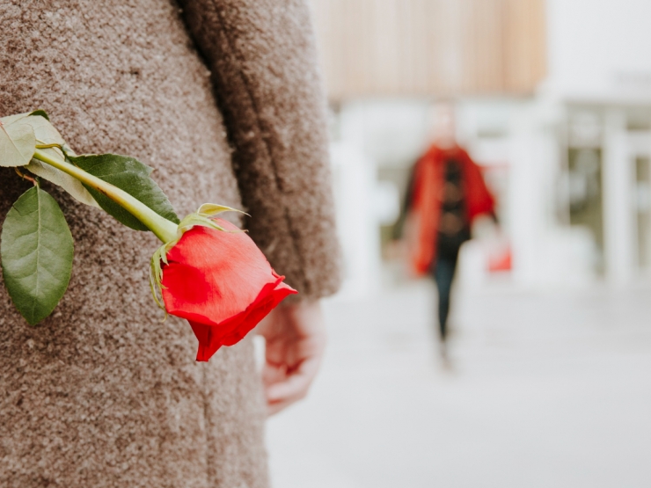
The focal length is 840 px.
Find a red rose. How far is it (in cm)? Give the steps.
Position in the image: (220, 286)
Opposite edges: (195, 226), (241, 338)
Apparent size = sqrt((241 - 195)^2 + (338 - 226)^2) = 121 px
Real size: about 6.1 cm
Depth = focal length * real size / apparent size = 840 * 6.1 / 121 = 42.3 cm
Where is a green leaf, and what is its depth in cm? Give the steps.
Position in the image: (36, 255)
Opposite edges: (36, 186), (36, 324)
Apparent size = 324 - 186 = 138 px
Real size: about 7.4 cm
Depth = focal length * real size / apparent size = 840 * 7.4 / 138 = 45.0 cm
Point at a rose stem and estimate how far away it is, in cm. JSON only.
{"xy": [84, 178], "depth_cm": 45.1}
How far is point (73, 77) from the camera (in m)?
0.48
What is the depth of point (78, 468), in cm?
48.3
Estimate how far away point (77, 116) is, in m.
0.48
